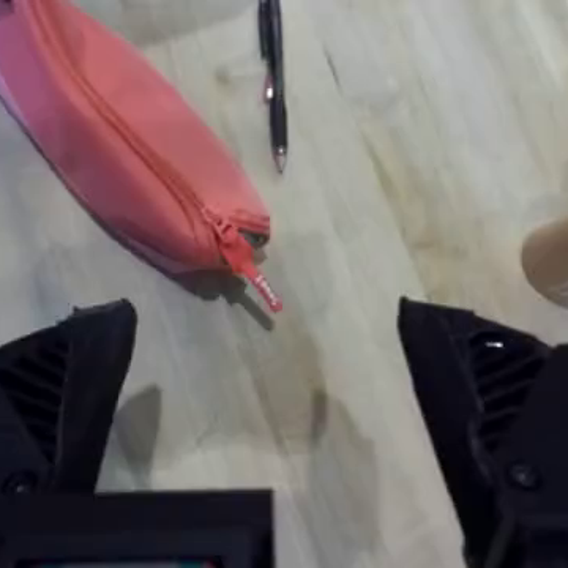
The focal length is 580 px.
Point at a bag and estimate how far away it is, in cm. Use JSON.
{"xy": [142, 163], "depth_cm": 31.2}
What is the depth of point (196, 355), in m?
0.37
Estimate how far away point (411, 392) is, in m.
0.39
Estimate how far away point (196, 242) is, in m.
0.31
